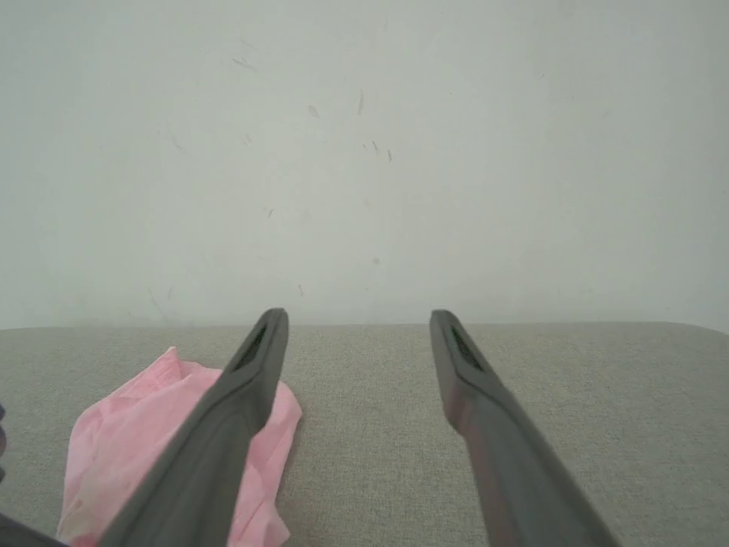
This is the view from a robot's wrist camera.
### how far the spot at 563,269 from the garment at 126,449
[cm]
The distance is about 55.3cm.

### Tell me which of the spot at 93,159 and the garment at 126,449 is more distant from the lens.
It would be the spot at 93,159.

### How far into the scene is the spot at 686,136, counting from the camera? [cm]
About 45.6cm.

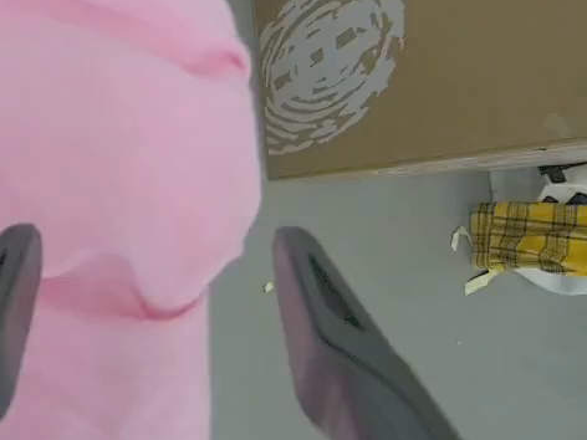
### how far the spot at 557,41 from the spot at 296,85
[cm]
The distance is about 29.6cm.

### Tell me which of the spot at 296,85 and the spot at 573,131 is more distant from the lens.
It would be the spot at 296,85.

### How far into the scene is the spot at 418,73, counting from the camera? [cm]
About 67.7cm.

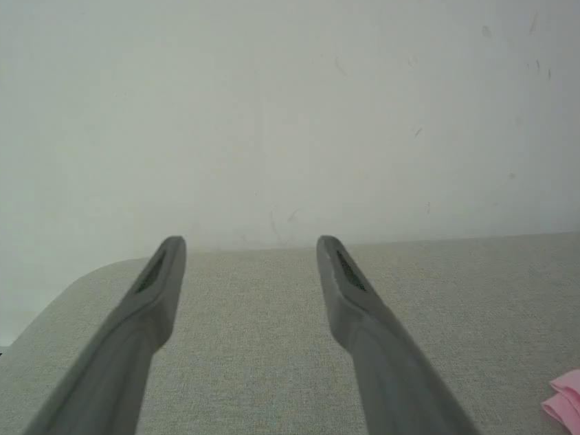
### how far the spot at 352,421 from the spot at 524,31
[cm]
The distance is about 53.7cm.

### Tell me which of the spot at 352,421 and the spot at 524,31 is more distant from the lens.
It would be the spot at 524,31.

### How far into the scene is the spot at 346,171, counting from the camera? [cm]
About 56.1cm.

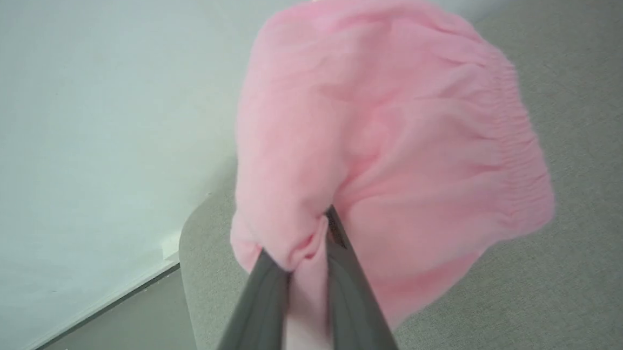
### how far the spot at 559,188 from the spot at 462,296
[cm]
The distance is about 15.7cm.

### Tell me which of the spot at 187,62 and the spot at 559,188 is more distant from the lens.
It would be the spot at 187,62.

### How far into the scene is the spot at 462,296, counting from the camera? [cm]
About 26.4cm.

